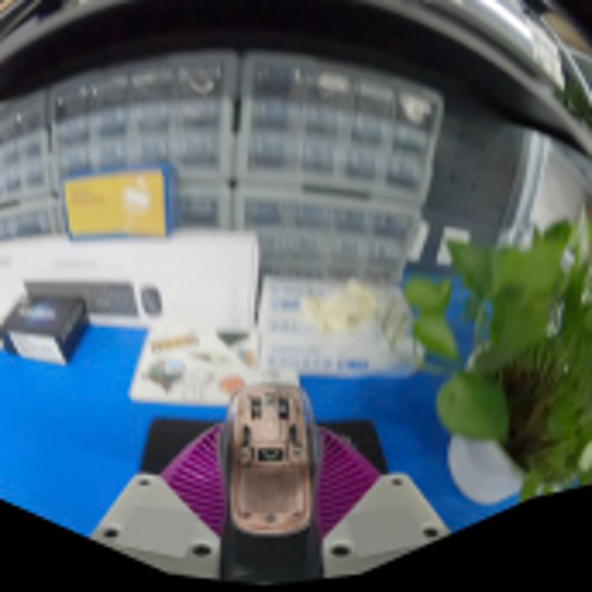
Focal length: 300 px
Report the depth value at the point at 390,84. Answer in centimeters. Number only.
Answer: 31.2
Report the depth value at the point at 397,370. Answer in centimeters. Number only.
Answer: 39.7
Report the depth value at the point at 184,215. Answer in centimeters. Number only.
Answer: 39.4
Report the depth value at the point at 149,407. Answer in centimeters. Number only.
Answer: 30.5
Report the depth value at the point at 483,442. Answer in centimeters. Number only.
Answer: 20.4
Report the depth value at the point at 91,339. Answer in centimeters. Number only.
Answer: 37.5
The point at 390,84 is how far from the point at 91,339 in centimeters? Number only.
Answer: 56.4
